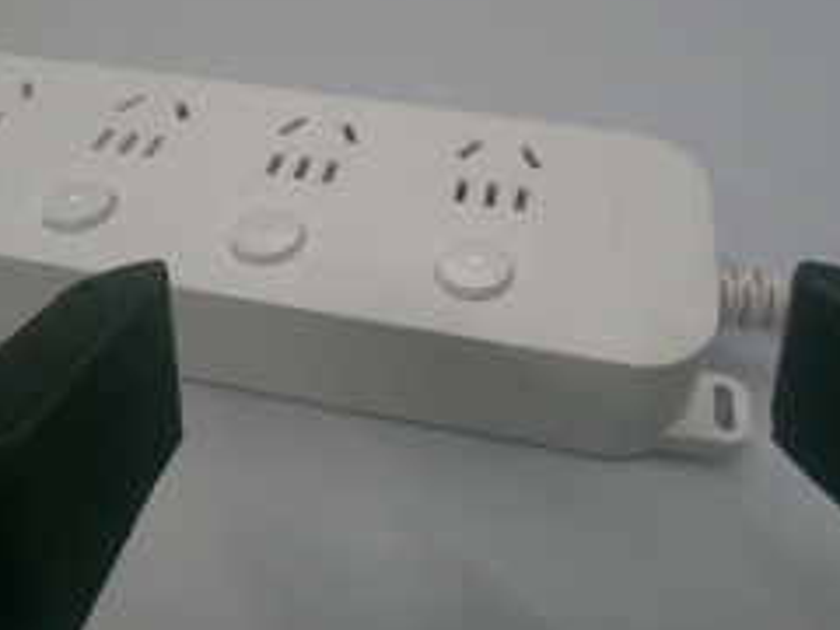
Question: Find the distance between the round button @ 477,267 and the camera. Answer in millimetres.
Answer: 146 millimeters

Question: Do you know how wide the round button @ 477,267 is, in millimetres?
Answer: 14 millimeters

